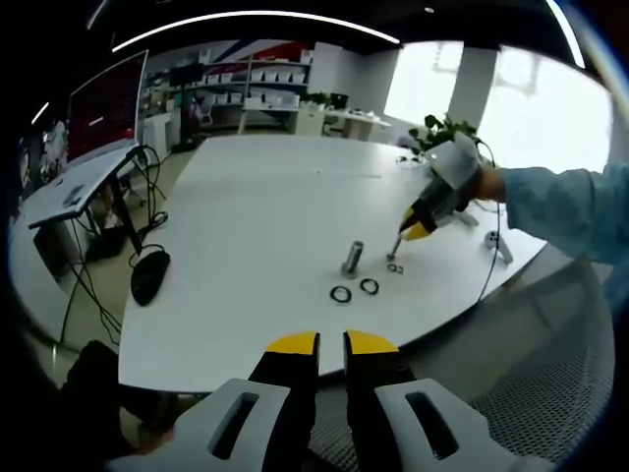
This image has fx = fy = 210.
[request] Distance from the surface at [368, 98] to the surface at [480, 117]? (in cm)
[reply] approx. 333.9 cm
[request] depth of the surface at [327, 231]
(in cm)
[reply] approx. 46.2 cm
[request] Which of the two, the surface at [249, 185] or the surface at [480, 117], is further from the camera?
[reply] the surface at [480, 117]
[request] Give me the range from the camera to the surface at [365, 71]. (in cm)
[reply] approx. 414.7 cm
